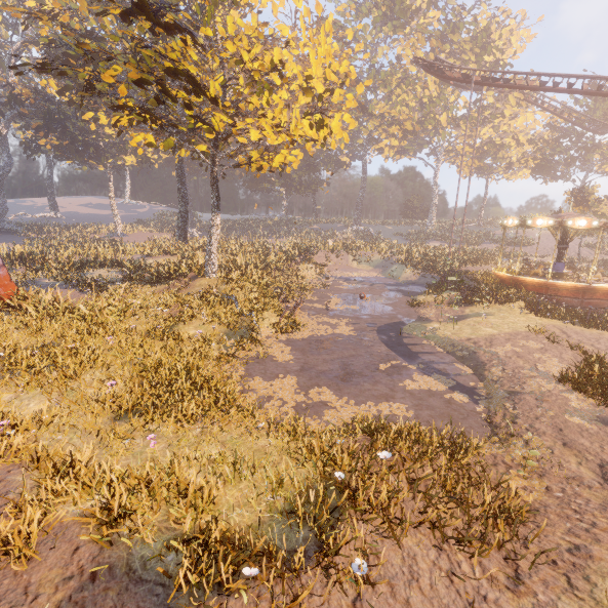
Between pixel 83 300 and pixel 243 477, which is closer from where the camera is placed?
pixel 243 477

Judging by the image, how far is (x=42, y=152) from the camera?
151ft

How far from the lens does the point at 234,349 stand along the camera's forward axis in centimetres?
1207

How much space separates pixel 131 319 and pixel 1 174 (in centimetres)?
5254

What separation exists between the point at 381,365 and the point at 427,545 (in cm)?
697

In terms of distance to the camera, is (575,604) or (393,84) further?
(393,84)

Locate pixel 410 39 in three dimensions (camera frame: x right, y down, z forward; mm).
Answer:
(15381, -38052, 46547)

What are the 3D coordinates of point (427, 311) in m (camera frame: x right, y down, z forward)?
(6.91, 0.41, 18.26)

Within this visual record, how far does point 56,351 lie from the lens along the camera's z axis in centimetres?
987

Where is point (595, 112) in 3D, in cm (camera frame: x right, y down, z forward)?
(3614, -2376, 3979)

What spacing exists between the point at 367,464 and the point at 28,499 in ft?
16.0

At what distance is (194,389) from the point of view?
8238 millimetres

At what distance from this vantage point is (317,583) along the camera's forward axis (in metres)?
3.87

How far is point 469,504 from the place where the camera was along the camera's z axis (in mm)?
4844

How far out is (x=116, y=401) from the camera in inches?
323

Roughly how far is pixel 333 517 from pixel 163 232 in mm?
60044

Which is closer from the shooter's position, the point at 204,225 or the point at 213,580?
the point at 213,580

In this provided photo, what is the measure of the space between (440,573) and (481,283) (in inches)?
895

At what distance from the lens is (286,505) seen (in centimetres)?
480

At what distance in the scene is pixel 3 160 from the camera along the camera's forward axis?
47.3 m

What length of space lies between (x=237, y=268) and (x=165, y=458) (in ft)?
59.5

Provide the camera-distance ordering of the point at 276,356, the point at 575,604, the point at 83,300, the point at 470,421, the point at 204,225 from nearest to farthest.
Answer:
1. the point at 575,604
2. the point at 470,421
3. the point at 276,356
4. the point at 83,300
5. the point at 204,225

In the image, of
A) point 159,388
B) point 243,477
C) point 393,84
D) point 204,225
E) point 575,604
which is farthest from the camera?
point 204,225
